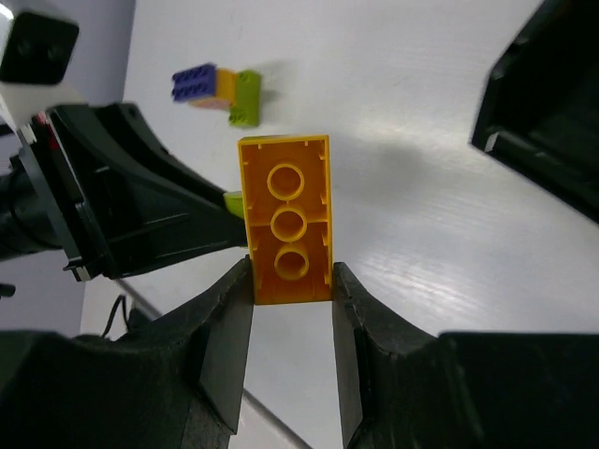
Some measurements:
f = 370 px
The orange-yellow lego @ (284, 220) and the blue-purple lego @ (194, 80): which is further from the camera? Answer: The blue-purple lego
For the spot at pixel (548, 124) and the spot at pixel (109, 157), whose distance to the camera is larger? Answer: The spot at pixel (548, 124)
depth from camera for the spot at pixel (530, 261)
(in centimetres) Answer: 27cm
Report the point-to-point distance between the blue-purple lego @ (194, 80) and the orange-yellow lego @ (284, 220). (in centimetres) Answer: 30cm
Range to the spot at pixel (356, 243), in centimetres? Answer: 36cm
